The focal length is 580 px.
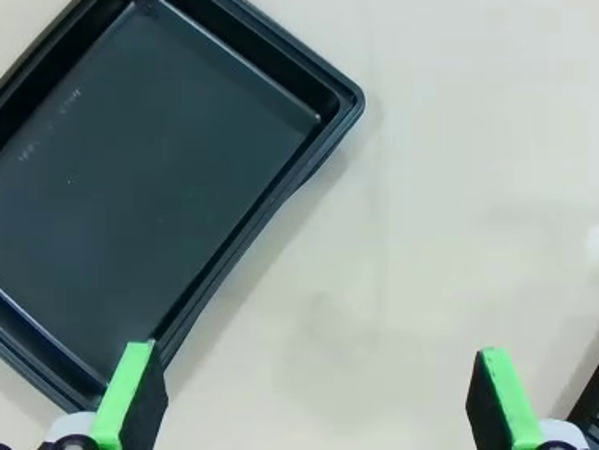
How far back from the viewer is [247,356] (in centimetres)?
25.8

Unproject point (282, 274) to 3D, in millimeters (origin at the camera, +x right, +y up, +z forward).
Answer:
(-8, -23, 265)

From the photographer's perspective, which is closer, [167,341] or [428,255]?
[167,341]

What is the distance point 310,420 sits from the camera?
0.850ft

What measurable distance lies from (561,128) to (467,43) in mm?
72

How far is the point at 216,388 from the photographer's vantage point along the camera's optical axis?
25.5 cm

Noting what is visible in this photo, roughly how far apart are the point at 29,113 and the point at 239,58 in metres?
0.107

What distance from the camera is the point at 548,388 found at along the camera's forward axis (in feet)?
0.907

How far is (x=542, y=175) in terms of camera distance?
289mm

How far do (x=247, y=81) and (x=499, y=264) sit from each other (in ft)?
0.518

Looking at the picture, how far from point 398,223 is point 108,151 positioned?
144 millimetres

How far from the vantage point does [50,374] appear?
218 millimetres

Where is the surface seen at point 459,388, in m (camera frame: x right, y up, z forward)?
(0.080, -0.083, 0.270)

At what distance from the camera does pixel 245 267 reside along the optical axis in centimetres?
26.3

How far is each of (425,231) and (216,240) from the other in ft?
0.333

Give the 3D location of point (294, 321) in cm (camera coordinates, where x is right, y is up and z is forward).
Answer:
(-0.2, -4.5, 26.3)

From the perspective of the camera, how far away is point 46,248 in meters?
0.251

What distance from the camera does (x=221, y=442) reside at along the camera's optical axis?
25.2cm

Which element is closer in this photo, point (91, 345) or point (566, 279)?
point (91, 345)

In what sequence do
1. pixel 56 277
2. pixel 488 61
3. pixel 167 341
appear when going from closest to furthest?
pixel 167 341 → pixel 56 277 → pixel 488 61

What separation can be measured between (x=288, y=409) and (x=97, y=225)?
0.407ft

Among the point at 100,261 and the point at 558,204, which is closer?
the point at 100,261

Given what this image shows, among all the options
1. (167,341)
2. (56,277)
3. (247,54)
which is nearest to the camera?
(167,341)
